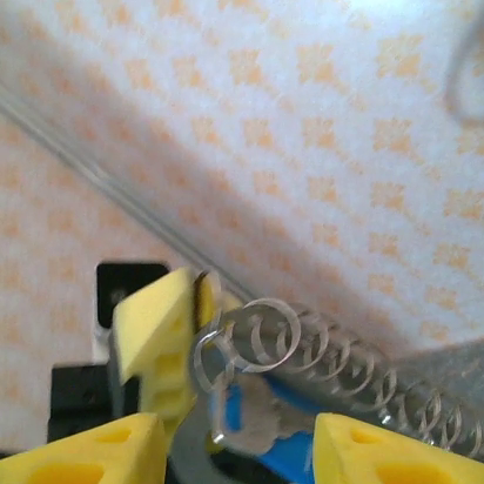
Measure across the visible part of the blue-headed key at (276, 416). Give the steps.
Real size ≈ 2.5 cm
Endpoints: (256, 457), (290, 391)
Size in pixels = √((290 - 256)² + (457 - 391)²) = 74 px
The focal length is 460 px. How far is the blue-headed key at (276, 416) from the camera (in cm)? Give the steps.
Distance = focal length · real size / size in pixels = 460 · 2.5 / 74 = 15.5 cm
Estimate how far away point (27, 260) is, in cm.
81.5
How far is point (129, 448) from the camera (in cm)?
7.5
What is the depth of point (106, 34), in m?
0.641
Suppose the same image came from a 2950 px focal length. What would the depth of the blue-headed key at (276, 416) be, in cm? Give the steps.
Distance = focal length · real size / size in pixels = 2950 · 2.5 / 74 = 99.7 cm
